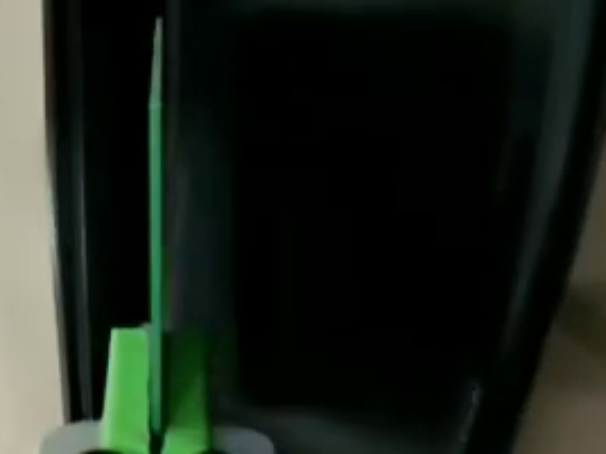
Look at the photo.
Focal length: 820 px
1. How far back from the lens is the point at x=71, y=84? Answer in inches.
I'd estimate 7.0 inches.
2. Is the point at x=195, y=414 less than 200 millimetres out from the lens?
yes
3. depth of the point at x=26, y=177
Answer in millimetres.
It's 298 millimetres away.
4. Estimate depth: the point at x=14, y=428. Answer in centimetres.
About 39.1 centimetres.
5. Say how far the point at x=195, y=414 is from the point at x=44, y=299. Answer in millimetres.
It comes to 205 millimetres.
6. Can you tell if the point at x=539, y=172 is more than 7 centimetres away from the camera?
yes
